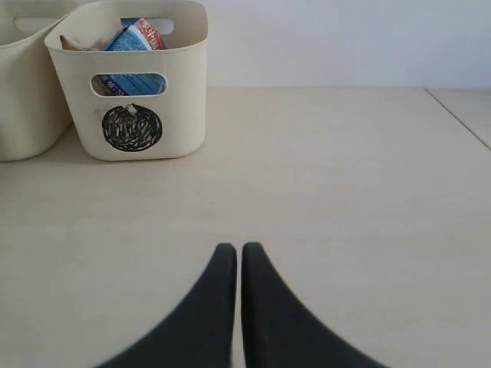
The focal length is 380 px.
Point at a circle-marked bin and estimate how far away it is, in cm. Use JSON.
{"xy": [163, 126], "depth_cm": 44.2}
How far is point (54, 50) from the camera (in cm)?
38.8
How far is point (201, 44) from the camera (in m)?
0.408
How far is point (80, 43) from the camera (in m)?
0.508
